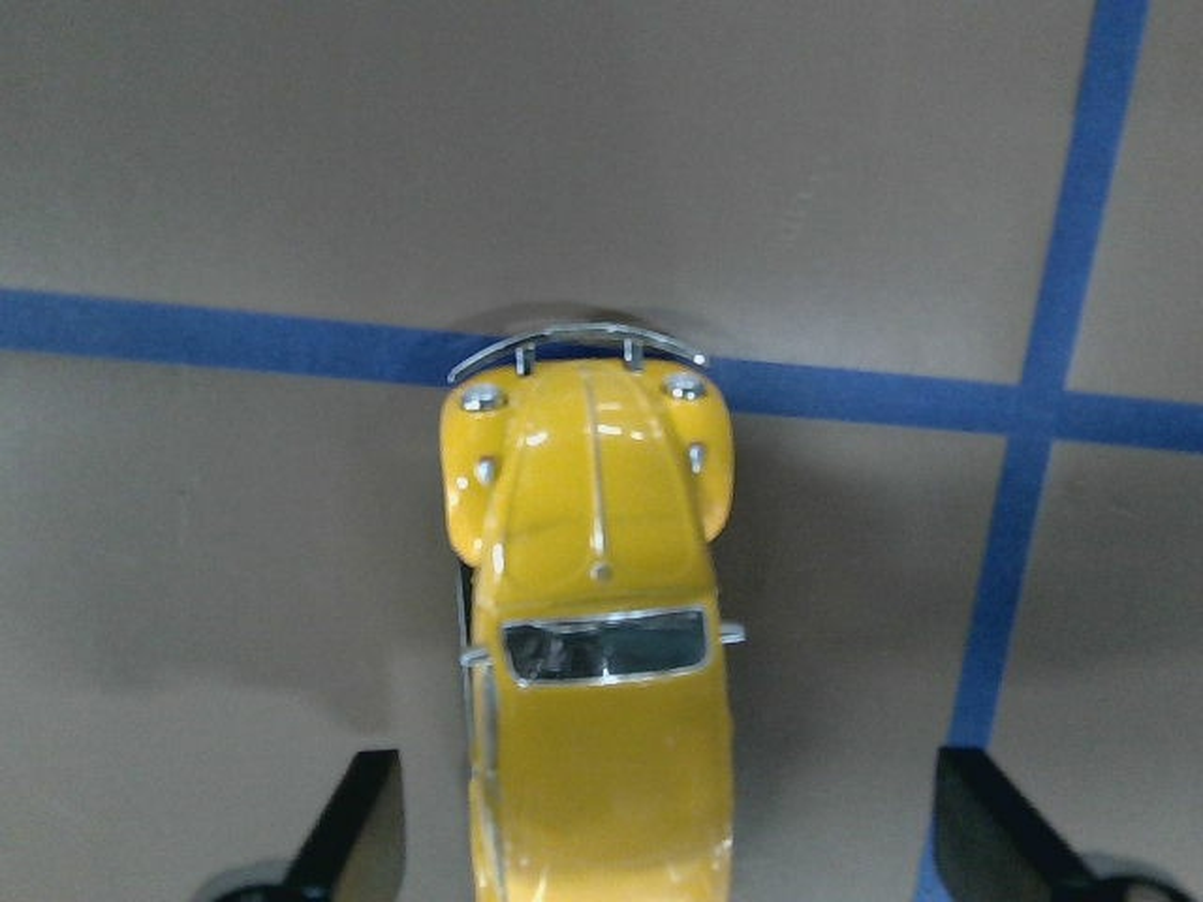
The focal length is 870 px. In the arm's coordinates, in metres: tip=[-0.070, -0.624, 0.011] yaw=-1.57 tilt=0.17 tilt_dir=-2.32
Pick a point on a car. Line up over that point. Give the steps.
Car: at (587, 461)
Going straight down, the gripper lands at: (673, 766)
Gap right in the image ≈ -0.016 m
Gap up in the image ≈ 0.061 m
Image right, in the arm's axes = (cos(yaw), sin(yaw)) = (cos(-1.57), sin(-1.57)) = (0.001, -1.000)
Image up, in the arm's axes = (-sin(yaw), cos(yaw)) = (1.000, 0.001)
Move = gap right × image right + gap up × image up = -0.016 × (0.001, -1.000) + 0.061 × (1.000, 0.001) = (0.061, 0.016) m
Target = tip + move = (-0.070, -0.624) + (0.061, 0.016) = (-0.009, -0.608) m
Length of the move = √(0.061² + 0.016²) = 0.063 m
Already lined up (within 0.02 m)? 0.063 ≥ 0.02, so no
